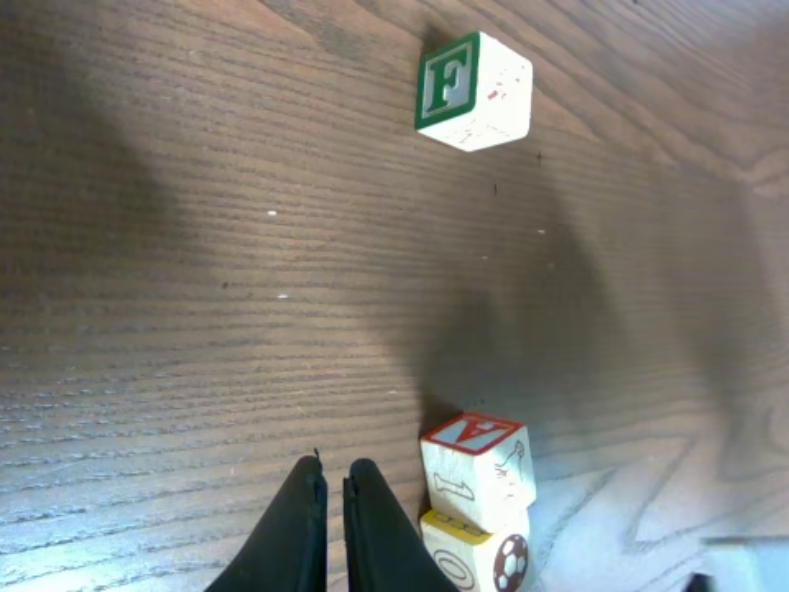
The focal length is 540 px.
The green-marked cube closer than 30 cm to the fingertips?
yes

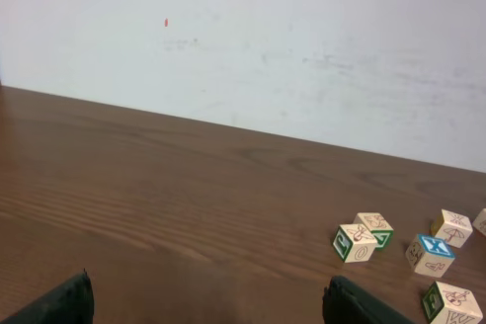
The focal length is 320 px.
The green-marked cube seen at <379, 227> closer than 20 cm to the fingertips?
no

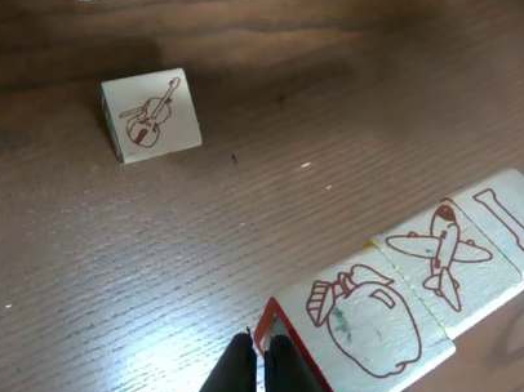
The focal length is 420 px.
The red drawing seen at <360, 308> closer than 1 cm to the fingertips?
no

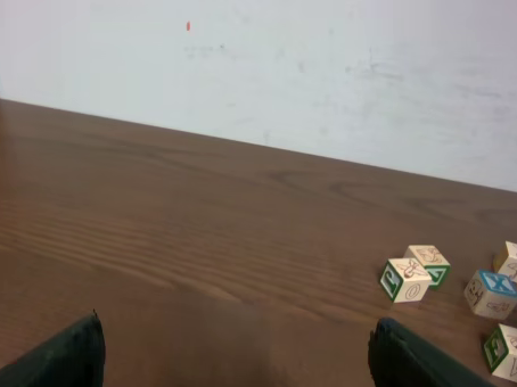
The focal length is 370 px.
The green-marked cube seen at <424, 252> closer than 20 cm to the fingertips?
no

